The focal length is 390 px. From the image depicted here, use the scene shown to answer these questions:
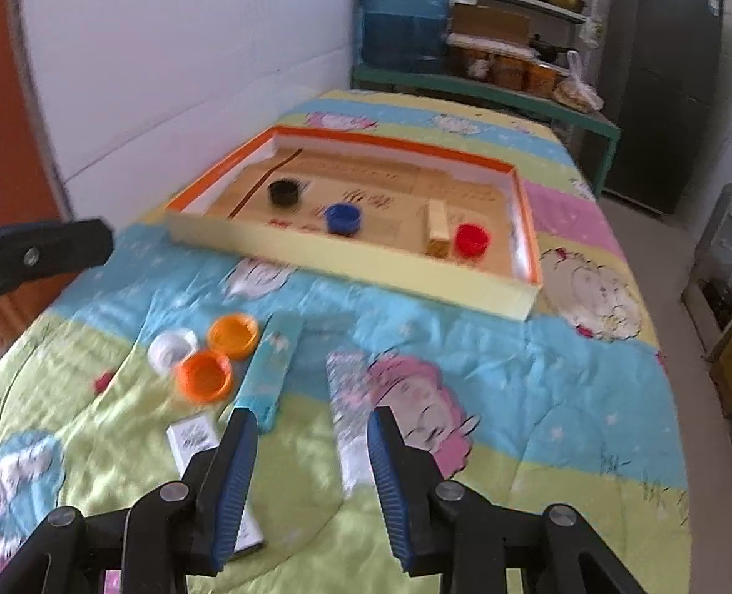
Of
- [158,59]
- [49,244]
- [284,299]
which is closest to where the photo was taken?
[49,244]

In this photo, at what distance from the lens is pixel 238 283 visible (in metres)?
0.271

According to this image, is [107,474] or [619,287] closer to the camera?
[107,474]

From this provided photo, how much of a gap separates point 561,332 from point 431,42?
3.344 ft

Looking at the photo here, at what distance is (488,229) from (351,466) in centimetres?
26.2

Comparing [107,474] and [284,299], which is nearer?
[107,474]

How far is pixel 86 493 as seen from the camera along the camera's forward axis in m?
0.144

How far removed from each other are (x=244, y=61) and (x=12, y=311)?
442 mm

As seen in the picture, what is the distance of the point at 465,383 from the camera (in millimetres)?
223

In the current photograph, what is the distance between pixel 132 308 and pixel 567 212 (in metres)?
0.462

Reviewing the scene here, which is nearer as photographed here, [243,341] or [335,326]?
[243,341]

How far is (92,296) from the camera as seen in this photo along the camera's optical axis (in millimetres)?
250

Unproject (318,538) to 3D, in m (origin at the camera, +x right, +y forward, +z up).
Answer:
(-0.019, 0.151, -0.111)

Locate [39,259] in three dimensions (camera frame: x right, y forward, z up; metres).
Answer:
(-0.107, 0.093, 0.015)

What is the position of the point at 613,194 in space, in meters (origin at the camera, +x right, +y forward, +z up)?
(1.453, 1.838, 0.605)

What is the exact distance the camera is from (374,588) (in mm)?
135

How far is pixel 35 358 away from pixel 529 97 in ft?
3.893

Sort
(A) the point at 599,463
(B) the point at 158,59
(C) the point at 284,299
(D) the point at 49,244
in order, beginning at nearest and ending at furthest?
(D) the point at 49,244 < (A) the point at 599,463 < (C) the point at 284,299 < (B) the point at 158,59

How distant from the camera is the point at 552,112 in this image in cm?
91.6

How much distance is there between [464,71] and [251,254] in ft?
3.352

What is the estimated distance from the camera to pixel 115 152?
0.938ft

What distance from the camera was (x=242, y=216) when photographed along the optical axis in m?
0.335

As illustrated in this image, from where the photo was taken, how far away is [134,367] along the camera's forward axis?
20.8 centimetres
